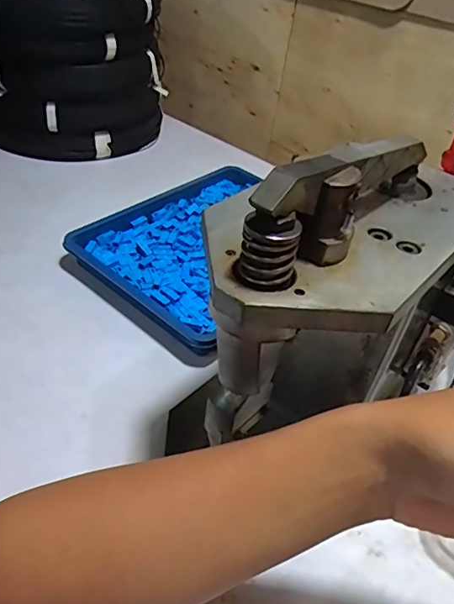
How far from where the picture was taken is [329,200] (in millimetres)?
270

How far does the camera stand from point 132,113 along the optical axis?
0.82 meters

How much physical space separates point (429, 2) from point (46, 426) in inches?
29.16

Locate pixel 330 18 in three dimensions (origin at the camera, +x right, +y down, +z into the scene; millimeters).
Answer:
(164, -450, 817)

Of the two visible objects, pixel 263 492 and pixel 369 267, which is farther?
pixel 369 267

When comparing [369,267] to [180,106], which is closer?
[369,267]

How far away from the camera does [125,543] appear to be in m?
0.26

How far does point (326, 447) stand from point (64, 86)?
0.66 m

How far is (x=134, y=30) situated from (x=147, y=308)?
436 mm

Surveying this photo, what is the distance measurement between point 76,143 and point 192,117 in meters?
0.39

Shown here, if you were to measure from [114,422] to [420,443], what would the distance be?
29.8 centimetres

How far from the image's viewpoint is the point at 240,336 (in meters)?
0.28

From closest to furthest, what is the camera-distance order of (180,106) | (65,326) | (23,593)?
(23,593) < (65,326) < (180,106)

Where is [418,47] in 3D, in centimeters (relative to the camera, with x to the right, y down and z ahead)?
(28.0, -37.3, 76.0)

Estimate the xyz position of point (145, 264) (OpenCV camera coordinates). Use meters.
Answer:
(-0.099, -0.045, 0.607)

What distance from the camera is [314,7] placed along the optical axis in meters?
0.83

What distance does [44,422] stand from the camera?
442 millimetres

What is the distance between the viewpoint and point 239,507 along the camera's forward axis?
0.26 m

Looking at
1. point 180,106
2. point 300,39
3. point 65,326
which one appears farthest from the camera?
point 180,106

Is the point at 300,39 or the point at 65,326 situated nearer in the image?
the point at 65,326

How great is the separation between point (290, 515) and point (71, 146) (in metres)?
0.69

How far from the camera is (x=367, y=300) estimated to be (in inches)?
10.61

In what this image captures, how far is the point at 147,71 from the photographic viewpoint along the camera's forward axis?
79.1 cm
